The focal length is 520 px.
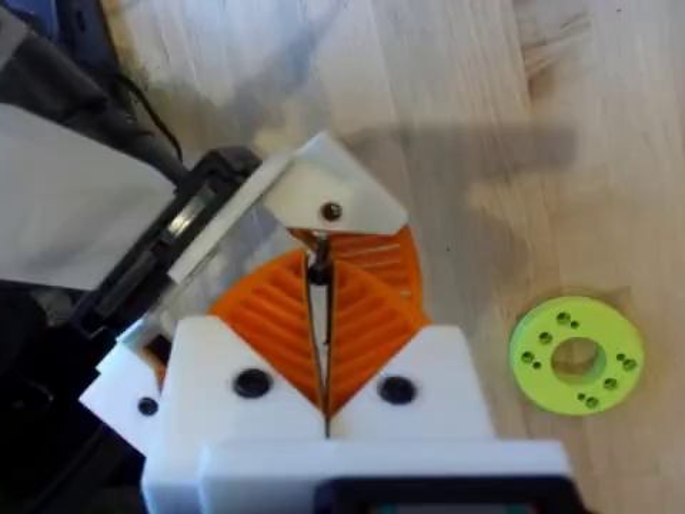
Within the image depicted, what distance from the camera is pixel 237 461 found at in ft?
0.354

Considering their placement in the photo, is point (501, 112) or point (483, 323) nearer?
point (501, 112)

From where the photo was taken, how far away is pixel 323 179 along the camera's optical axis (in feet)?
0.700

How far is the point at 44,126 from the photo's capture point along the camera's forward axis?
157 mm

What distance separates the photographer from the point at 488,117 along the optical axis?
0.373 meters

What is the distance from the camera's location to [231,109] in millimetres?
390

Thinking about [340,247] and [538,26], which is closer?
[340,247]

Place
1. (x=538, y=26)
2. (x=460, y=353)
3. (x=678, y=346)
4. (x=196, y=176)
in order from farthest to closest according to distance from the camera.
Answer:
(x=678, y=346)
(x=538, y=26)
(x=196, y=176)
(x=460, y=353)

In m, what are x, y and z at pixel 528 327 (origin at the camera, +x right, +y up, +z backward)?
(0.134, -0.051, -0.386)

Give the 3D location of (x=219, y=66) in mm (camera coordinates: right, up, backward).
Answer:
(-93, 143, -384)

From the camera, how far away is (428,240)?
1.300ft

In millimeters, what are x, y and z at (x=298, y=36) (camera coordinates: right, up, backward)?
(-32, 160, -374)

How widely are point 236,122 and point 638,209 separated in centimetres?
29.7

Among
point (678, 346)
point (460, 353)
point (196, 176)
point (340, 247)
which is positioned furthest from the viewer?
point (678, 346)

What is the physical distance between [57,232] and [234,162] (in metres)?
0.071

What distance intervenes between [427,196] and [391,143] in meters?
0.047

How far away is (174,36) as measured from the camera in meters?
0.383

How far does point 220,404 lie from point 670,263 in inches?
14.32

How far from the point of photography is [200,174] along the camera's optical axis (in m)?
0.202

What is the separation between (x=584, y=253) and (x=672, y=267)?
0.199 ft

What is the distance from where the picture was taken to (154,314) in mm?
251

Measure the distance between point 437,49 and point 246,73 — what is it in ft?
0.456
